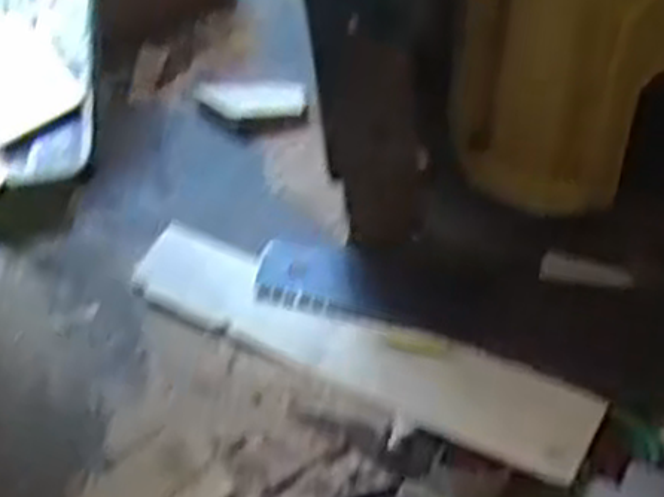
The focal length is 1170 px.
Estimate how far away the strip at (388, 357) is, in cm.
64.4
